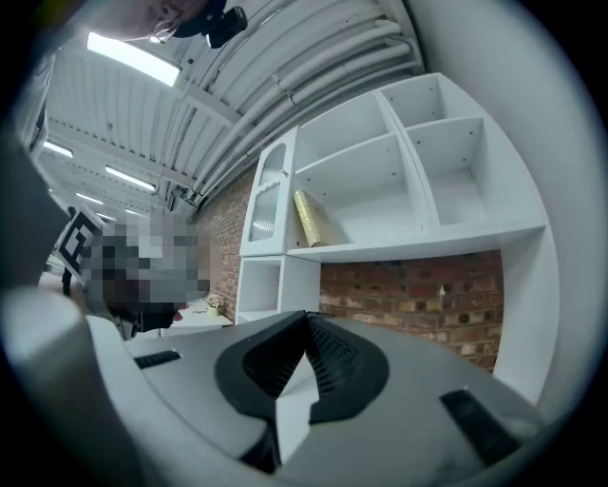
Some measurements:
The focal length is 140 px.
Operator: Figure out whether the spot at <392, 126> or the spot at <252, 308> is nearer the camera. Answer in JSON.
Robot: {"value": "spot at <392, 126>"}
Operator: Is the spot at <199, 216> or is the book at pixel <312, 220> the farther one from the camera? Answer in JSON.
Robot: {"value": "spot at <199, 216>"}
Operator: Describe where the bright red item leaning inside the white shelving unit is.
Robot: The item leaning in the shelving unit is gold-yellow, not red, and it stands at the left end of the lower open shelf, beside the glass-paned door.
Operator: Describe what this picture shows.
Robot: A fisheye view past a gripper with black ridged fingers shows a white shelving unit holding a gold-coloured item against a brick wall, with a pixelated area to the left and strip lights on a white ceiling with pipes.
